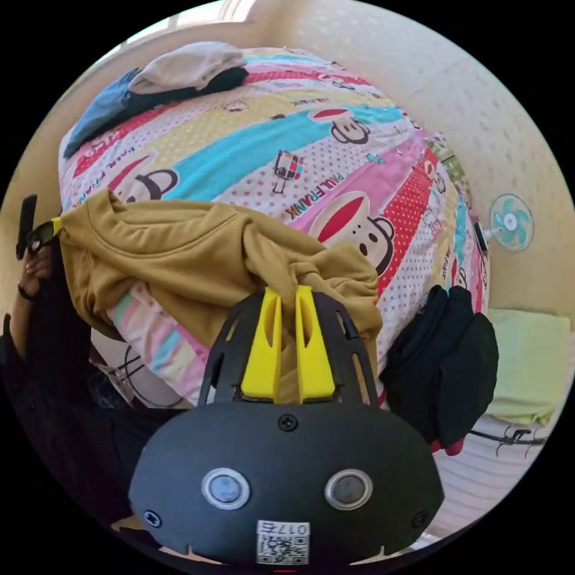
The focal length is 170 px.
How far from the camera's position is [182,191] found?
0.726 feet

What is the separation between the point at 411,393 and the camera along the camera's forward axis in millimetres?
241

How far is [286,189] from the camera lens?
285 millimetres

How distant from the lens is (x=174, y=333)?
20.3 cm

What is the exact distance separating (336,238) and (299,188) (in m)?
0.122

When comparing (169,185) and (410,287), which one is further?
(410,287)

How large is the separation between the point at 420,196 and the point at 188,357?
0.762 m

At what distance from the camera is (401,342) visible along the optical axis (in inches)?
12.10

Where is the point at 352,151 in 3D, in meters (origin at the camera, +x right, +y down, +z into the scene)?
(0.180, -0.392, 0.344)

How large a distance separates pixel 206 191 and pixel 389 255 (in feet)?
1.299

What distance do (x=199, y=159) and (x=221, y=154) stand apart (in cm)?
4.3

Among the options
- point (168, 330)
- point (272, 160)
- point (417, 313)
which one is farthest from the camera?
point (417, 313)

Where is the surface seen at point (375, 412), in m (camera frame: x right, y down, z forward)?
(0.031, 0.042, 0.045)

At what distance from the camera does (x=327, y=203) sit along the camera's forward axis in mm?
311

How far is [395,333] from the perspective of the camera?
32.9 centimetres

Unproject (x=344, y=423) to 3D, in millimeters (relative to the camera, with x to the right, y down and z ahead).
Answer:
(19, 42, 43)

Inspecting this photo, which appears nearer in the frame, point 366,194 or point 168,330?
point 168,330

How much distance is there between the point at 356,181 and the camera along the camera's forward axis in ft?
1.111

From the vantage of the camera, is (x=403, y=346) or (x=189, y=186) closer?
(x=189, y=186)

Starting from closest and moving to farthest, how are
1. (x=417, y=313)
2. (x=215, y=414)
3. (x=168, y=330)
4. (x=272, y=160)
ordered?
(x=215, y=414) < (x=168, y=330) < (x=272, y=160) < (x=417, y=313)

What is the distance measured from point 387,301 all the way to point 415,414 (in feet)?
0.886

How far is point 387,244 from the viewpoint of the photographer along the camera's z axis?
13.48 inches

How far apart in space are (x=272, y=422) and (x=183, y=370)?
23.1cm
